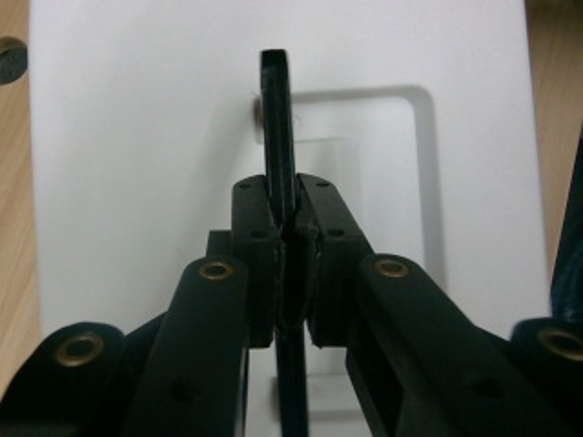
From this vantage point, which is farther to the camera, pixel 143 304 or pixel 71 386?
pixel 143 304

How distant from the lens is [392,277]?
7.7cm

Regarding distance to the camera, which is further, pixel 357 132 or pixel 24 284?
pixel 24 284

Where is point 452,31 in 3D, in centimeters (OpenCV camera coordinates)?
(6.6, -7.8, 17.0)

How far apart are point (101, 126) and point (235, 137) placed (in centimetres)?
5.7

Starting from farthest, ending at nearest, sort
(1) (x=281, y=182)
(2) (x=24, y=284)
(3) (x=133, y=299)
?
(2) (x=24, y=284)
(3) (x=133, y=299)
(1) (x=281, y=182)

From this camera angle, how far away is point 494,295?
178 mm

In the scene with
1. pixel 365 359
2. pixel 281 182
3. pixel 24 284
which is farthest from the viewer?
pixel 24 284

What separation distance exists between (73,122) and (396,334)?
0.155 meters

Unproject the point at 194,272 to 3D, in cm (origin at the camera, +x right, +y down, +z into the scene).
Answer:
(-1.9, 1.0, 7.5)

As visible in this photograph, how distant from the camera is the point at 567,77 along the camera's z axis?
373 millimetres

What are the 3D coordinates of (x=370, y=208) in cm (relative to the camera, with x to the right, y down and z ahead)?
(3.4, -0.4, 17.5)

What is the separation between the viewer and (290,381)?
0.098m

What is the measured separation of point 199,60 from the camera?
0.160m

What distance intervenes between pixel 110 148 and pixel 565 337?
0.524ft

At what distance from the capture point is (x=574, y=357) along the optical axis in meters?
0.063

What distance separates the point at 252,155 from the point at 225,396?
0.125 meters

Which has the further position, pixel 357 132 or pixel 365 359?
pixel 357 132

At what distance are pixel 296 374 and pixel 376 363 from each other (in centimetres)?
2.9

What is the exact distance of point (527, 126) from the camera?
0.177 meters

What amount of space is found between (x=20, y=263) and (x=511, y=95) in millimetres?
360

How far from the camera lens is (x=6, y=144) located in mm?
329

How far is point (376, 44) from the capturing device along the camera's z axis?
0.547 feet
